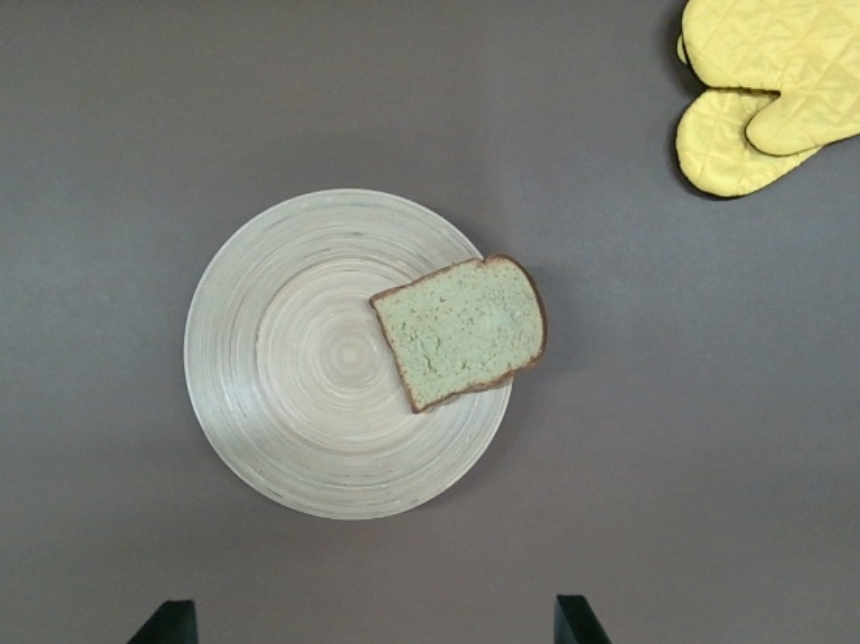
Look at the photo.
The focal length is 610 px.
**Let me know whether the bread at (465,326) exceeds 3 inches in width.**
yes

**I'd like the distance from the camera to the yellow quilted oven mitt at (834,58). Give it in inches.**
20.5 inches

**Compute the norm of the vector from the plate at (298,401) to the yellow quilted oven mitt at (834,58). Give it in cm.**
56.5 centimeters

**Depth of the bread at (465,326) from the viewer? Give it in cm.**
52.7 centimeters

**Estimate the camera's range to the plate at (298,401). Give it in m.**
0.582 meters

